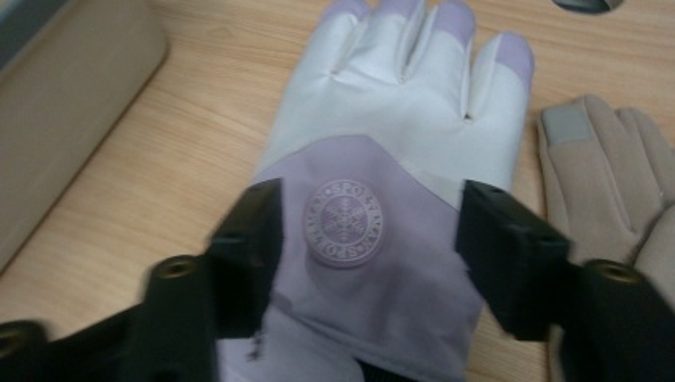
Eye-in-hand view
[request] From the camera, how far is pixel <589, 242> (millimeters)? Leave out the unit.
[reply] 163
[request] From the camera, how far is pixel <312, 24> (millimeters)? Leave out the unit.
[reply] 254
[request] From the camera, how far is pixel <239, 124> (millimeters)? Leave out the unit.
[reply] 226
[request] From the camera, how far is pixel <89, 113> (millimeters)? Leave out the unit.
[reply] 213
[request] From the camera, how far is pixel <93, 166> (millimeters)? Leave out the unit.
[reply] 225
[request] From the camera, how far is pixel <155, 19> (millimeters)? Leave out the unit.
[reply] 236
